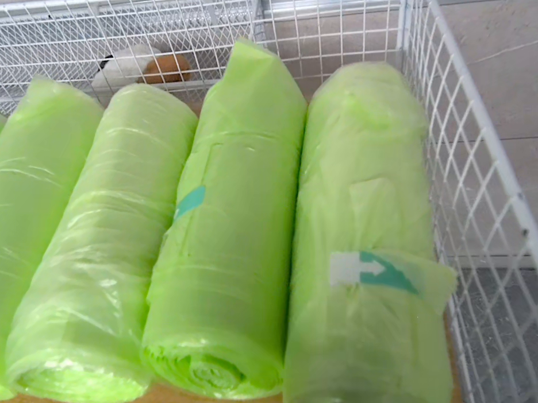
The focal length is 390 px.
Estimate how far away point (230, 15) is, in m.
0.345
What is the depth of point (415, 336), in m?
0.112
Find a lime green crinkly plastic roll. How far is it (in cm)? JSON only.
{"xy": [215, 329], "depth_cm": 11.4}
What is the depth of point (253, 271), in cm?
12.8
